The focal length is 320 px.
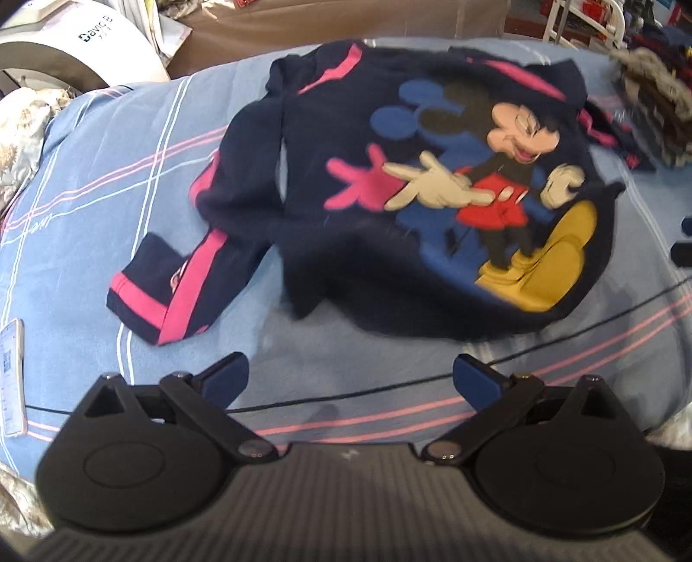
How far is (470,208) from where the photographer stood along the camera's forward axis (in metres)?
0.295

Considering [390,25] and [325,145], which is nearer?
[325,145]

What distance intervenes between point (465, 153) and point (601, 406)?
317 millimetres

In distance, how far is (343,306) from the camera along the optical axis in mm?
263

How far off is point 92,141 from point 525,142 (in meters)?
0.681

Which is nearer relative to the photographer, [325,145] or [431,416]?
[431,416]

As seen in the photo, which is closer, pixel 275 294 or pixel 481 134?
pixel 275 294

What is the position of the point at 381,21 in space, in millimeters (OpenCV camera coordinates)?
(127, -980, 925)

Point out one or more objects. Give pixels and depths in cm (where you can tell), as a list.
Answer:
- phone (11, 371)
- blue striped blanket (108, 172): 36.2 cm
- floral quilt (21, 129)

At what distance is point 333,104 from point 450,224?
0.211 metres

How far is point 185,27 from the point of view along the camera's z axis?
790 mm

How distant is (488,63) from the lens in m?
0.361

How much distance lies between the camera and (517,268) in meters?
0.263

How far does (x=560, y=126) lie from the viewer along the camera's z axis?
0.324m

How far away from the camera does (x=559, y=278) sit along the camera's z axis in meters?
0.234

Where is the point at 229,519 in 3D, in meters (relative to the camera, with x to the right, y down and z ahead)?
(-0.020, 0.040, 0.040)

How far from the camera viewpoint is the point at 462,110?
35.2cm

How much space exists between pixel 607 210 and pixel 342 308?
0.255 metres
